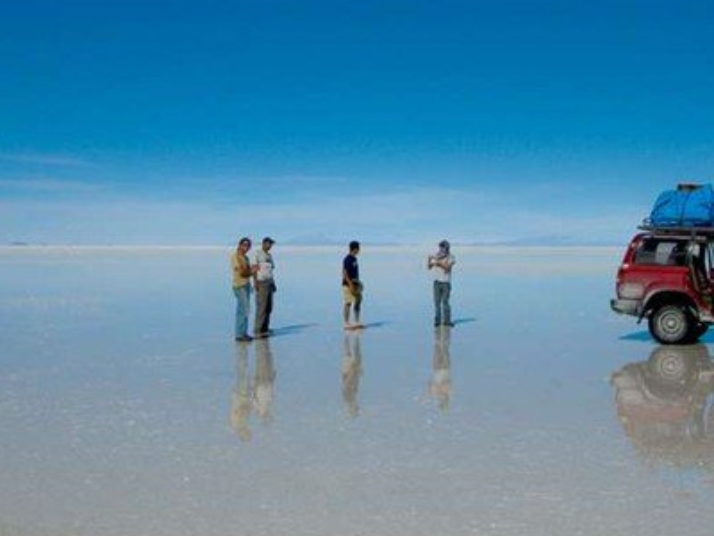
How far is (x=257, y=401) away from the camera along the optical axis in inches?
440

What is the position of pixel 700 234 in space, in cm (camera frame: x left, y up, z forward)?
(-624, 60, 1767)

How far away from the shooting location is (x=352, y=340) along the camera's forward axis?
17.9 metres

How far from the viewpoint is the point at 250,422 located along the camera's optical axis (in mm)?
9923

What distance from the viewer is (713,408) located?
434 inches

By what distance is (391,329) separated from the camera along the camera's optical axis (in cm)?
2008

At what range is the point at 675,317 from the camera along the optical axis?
695 inches

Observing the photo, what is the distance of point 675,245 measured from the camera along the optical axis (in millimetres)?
18011

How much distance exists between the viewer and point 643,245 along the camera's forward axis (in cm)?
1812

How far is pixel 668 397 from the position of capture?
38.3 feet

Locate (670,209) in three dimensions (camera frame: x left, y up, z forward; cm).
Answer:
(-578, 107, 1793)

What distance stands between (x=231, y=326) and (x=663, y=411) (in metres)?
11.1

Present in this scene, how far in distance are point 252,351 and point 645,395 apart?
6.67 m

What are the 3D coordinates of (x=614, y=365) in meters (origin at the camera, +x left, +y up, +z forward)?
(-3.83, -1.45, 14.48)
